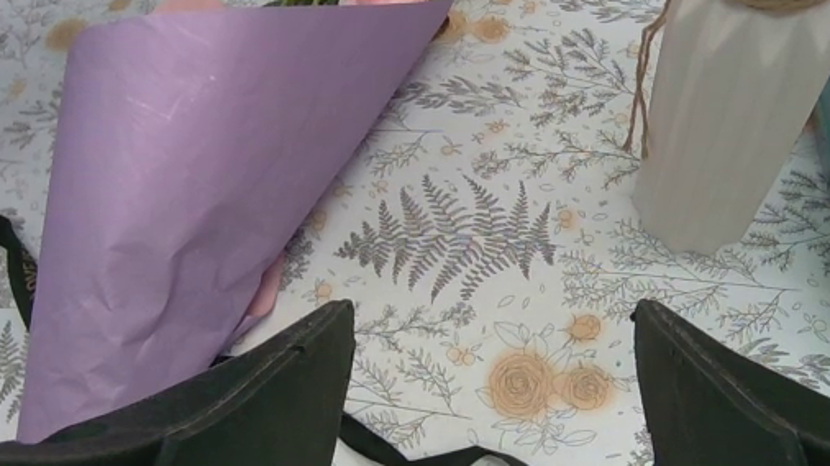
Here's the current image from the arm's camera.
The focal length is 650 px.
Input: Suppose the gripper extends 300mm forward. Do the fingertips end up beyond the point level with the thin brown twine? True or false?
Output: True
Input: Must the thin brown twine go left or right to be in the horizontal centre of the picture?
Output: Left
